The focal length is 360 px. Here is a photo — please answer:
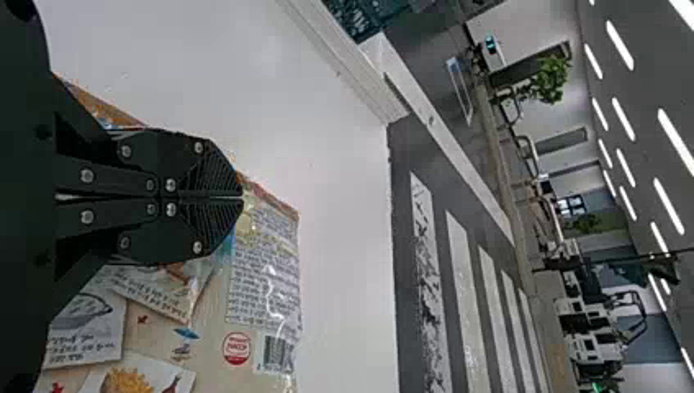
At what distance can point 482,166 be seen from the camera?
5.676m

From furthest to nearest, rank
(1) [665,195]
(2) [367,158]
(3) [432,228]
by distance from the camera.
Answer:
(1) [665,195]
(3) [432,228]
(2) [367,158]

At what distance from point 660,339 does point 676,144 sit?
26.056 ft

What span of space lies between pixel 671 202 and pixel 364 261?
887.4cm

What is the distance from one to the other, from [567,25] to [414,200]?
8122mm

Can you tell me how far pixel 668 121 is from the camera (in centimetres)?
560.2

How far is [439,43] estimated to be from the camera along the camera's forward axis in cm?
576.0

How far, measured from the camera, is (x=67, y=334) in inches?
7.07

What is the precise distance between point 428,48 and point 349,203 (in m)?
4.909

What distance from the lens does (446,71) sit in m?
5.506

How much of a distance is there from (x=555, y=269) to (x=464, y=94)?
134.01 inches

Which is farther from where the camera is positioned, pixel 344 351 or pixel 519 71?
pixel 519 71

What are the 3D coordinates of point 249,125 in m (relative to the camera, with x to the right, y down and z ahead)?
(-0.099, -0.067, 0.340)

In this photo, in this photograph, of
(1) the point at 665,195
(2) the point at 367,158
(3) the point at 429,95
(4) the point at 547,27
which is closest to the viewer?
(2) the point at 367,158

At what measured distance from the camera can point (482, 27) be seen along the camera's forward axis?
8.376 m

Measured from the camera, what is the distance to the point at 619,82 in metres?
7.457

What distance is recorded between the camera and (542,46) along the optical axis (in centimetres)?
860.0

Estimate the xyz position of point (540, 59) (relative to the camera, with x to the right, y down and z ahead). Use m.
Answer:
(4.348, -3.124, 8.148)

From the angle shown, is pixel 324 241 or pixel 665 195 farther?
pixel 665 195

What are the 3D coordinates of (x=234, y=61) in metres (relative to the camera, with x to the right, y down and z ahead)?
(-0.117, -0.133, 0.351)

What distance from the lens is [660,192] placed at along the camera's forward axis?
718.2 cm

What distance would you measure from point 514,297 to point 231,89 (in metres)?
5.299
